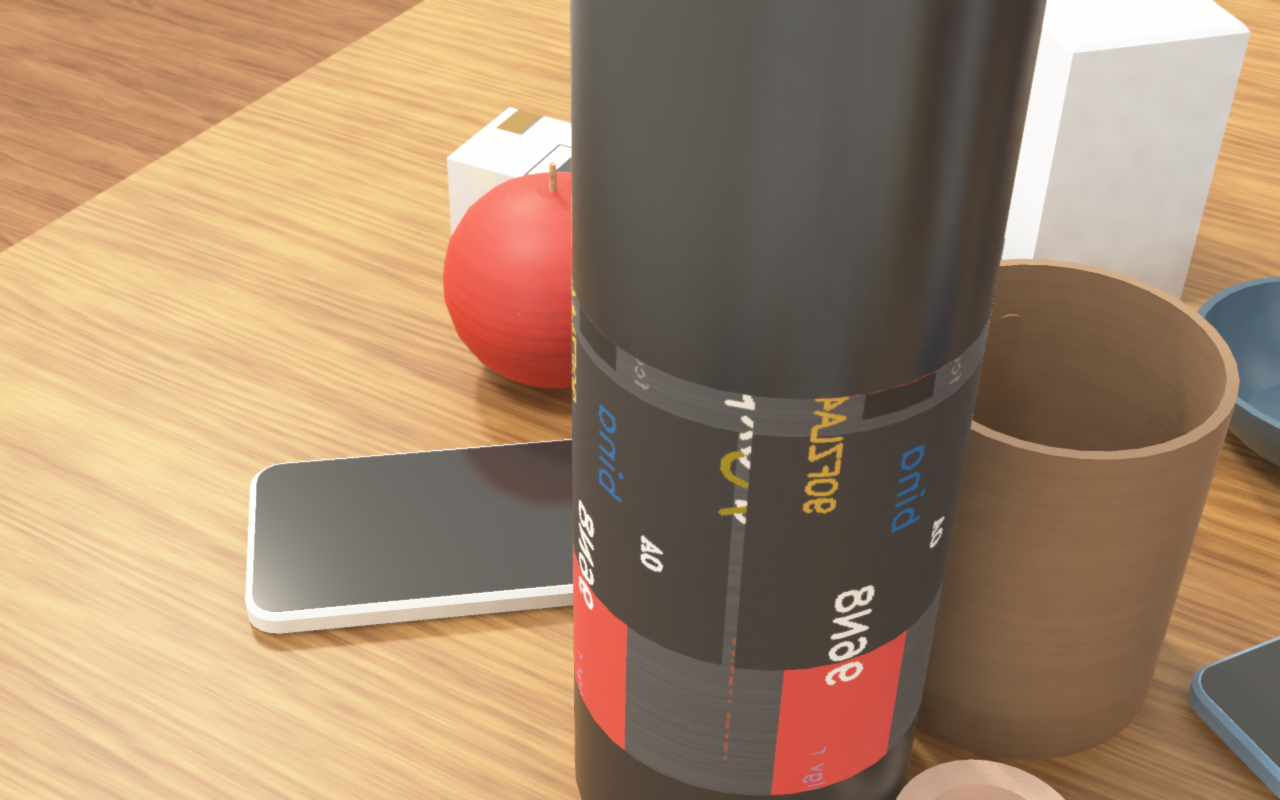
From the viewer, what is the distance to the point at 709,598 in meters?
0.346

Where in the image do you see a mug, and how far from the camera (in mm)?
[1069,521], 391 mm

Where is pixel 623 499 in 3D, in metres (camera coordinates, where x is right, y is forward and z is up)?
(-0.003, 0.345, -0.021)

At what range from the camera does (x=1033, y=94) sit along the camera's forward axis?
0.565 metres

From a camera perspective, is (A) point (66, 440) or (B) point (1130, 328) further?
(A) point (66, 440)

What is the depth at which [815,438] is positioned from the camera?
31.7cm

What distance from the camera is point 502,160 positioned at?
613 mm

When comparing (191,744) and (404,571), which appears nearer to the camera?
(191,744)

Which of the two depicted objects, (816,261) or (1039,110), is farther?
(1039,110)

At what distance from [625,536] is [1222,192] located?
43.0 centimetres

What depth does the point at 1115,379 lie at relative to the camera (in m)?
0.456

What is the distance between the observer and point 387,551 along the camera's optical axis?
0.491 m

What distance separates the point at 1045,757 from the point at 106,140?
6.761 feet

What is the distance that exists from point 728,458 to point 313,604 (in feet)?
0.630

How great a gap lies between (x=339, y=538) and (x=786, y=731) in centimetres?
17.9

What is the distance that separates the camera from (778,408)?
313 millimetres

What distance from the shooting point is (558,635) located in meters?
0.476

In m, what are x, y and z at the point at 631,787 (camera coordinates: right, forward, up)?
(-0.002, 0.397, -0.093)
